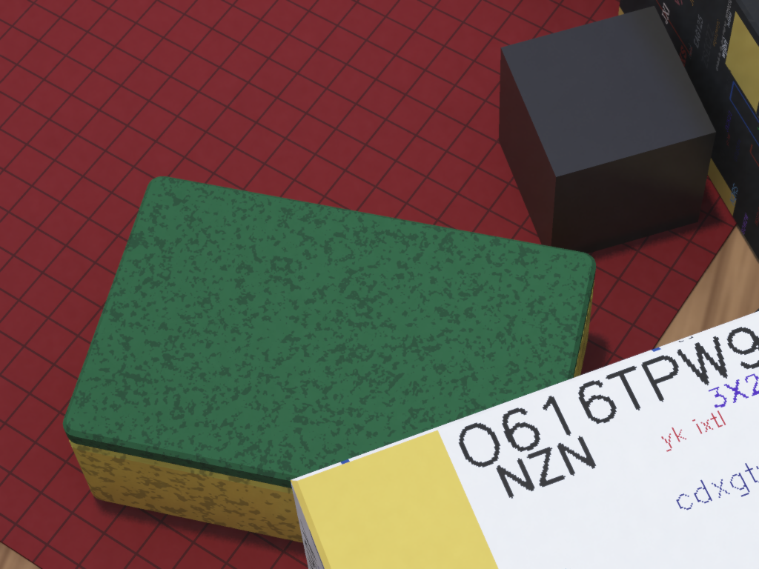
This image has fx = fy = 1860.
In camera coordinates, the block @ [604, 132] has a depth of 0.438m.
The sponge @ [303, 346] lies at roughly 0.415m from the camera.
The spot at pixel [521, 315] is at a depth of 0.416m.
Depth-wise, the spot at pixel [105, 75] exceeds the spot at pixel [379, 381] by 0.093m.
From where the picture was taken, the spot at pixel [523, 145] is about 0.458m away.
Measured from the camera, the spot at pixel [603, 510] is 0.256m away.
